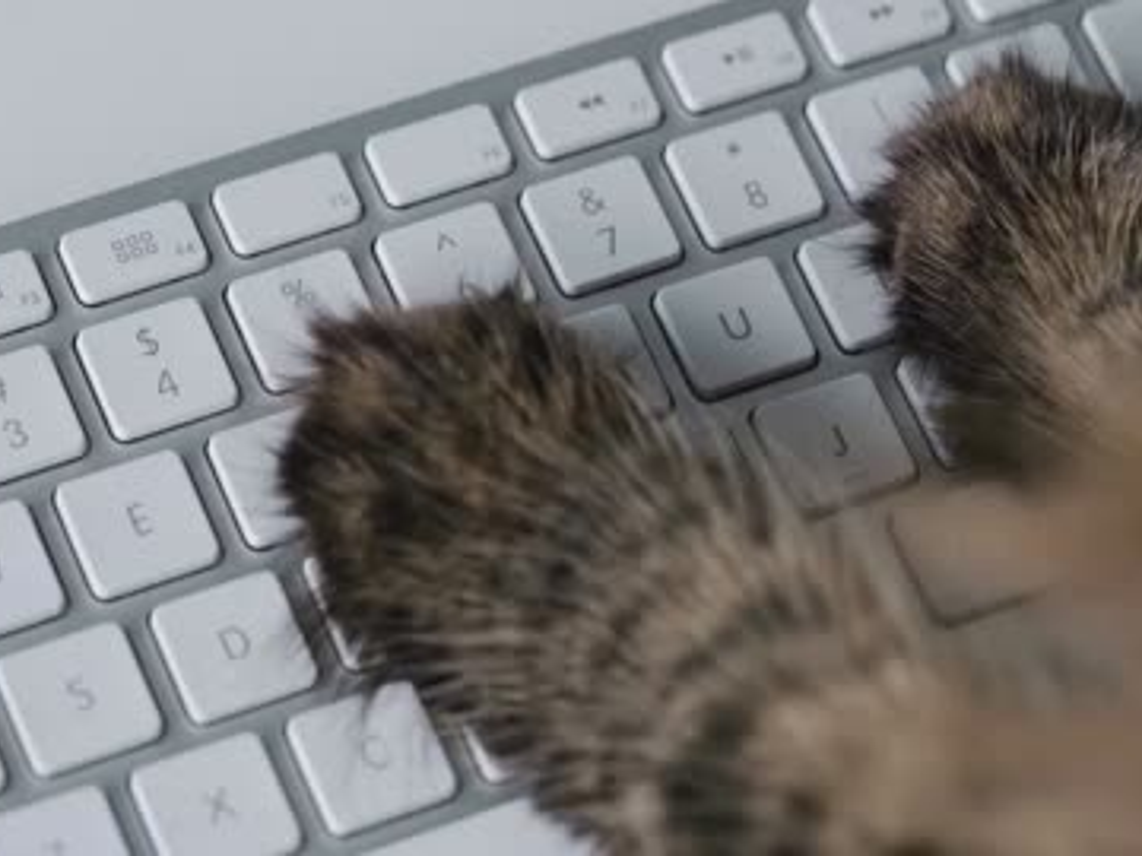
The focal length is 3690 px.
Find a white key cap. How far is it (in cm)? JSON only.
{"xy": [369, 759], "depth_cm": 41.3}
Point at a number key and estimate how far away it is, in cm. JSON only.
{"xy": [157, 369], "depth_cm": 43.4}
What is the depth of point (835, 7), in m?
0.464
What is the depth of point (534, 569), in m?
0.394
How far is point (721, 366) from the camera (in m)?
0.435
